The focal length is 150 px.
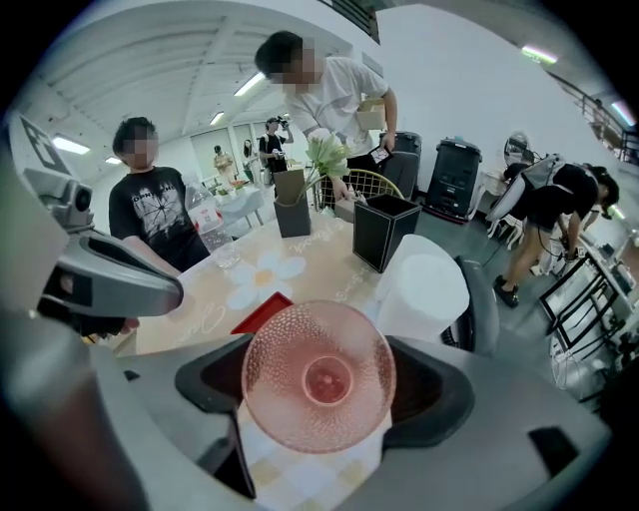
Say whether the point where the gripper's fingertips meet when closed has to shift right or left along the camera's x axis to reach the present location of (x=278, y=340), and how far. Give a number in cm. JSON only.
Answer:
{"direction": "left", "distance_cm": 2.3}

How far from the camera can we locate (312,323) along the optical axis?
0.333ft

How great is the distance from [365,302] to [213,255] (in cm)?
34.7

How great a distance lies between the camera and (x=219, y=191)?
142.4 centimetres

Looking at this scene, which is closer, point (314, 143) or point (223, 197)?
point (314, 143)

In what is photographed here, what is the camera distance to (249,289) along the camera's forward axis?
279 mm

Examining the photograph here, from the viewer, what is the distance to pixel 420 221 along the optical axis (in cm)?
169.1

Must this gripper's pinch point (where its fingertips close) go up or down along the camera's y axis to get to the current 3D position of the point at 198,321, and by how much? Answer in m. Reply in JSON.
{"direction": "down", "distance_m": 0.065}

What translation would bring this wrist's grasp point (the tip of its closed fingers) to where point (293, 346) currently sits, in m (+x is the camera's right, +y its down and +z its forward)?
(-0.012, 0.010, -0.008)

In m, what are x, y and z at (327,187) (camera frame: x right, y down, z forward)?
(0.044, -0.384, 0.749)

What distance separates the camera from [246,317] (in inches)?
9.17

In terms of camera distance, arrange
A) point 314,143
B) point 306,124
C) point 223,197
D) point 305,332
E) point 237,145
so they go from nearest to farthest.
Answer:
point 305,332 → point 314,143 → point 306,124 → point 223,197 → point 237,145

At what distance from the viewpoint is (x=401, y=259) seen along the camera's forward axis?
0.540 ft

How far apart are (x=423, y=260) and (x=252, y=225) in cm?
249.7

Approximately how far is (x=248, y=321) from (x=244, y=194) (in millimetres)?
1786

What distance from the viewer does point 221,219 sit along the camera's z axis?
282mm

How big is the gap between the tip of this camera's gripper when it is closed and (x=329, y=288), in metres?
0.16

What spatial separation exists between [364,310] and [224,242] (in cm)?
31.8

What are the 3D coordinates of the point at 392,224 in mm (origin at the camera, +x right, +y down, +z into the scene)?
(107, -52, 206)

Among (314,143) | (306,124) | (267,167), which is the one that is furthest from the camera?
(267,167)

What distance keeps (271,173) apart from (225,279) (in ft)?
8.04

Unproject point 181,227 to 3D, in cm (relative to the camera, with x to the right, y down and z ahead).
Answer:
(-68.8, -16.2, 58.3)

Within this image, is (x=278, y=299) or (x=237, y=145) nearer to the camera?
(x=278, y=299)

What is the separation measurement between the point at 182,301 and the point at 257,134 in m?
6.05

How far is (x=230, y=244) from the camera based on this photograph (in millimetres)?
319

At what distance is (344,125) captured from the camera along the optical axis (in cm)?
60.2

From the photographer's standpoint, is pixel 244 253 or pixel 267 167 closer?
pixel 244 253
